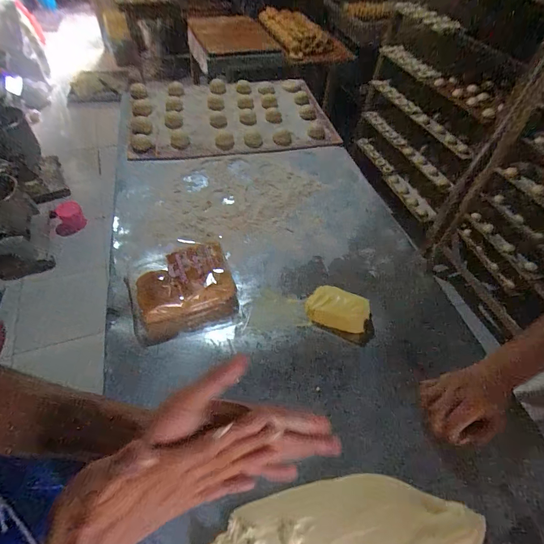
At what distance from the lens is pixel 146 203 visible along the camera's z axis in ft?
2.817

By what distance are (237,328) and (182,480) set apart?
1.112 ft

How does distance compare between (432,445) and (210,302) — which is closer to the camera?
(432,445)

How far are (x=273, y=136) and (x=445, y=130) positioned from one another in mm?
1184

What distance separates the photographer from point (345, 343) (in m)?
0.586

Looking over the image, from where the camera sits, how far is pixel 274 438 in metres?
0.290

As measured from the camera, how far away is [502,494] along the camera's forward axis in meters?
0.458

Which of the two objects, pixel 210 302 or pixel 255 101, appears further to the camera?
pixel 255 101

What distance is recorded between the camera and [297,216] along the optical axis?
2.695 ft

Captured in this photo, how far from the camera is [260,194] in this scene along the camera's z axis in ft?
2.965

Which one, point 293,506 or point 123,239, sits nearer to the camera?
point 293,506

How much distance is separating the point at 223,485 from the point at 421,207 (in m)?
2.338

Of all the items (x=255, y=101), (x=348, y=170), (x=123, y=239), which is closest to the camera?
(x=123, y=239)

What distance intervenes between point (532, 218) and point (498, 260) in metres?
0.242

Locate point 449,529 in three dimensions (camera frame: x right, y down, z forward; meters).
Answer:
(0.215, 0.312, 0.400)

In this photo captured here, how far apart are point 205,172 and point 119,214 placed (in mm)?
278

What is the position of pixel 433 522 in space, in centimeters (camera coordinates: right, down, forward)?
(20.0, 31.0, 40.9)

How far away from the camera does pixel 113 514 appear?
241 mm

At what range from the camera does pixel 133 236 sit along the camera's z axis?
2.494 ft

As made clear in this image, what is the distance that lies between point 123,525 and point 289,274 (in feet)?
1.643

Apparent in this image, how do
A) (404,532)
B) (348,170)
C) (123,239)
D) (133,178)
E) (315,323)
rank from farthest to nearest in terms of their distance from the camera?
1. (348,170)
2. (133,178)
3. (123,239)
4. (315,323)
5. (404,532)

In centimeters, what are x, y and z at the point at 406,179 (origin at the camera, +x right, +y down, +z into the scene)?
(91.3, -63.1, 225.1)

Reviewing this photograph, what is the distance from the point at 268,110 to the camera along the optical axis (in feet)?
4.227
